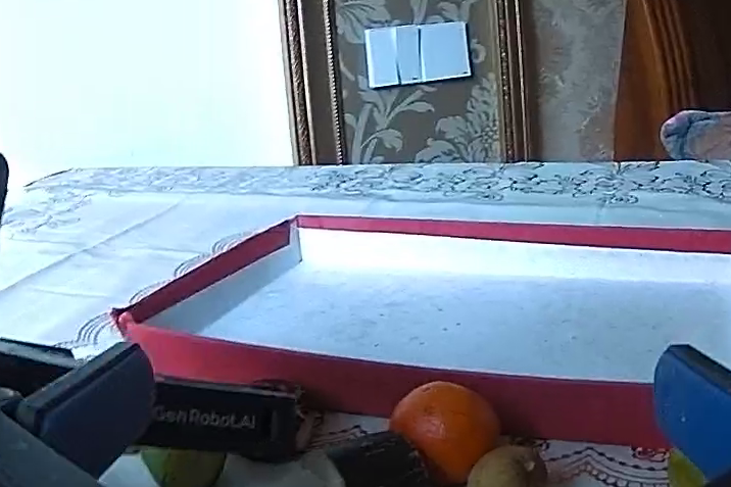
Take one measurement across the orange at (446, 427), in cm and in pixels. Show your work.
Real size ≈ 3.2 cm
Opposite edges: (420, 453), (479, 395)
Size in the image = √((479 − 420)² + (453 − 395)²) = 83 px
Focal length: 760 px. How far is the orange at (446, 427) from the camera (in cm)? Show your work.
Depth = focal length × real size ÷ size in the image = 760 × 3.2 ÷ 83 = 29.3 cm
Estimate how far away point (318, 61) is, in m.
1.102
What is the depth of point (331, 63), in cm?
111.4
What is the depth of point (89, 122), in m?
1.051
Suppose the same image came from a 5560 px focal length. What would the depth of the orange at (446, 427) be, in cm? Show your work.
Depth = focal length × real size ÷ size in the image = 5560 × 3.2 ÷ 83 = 214.4 cm
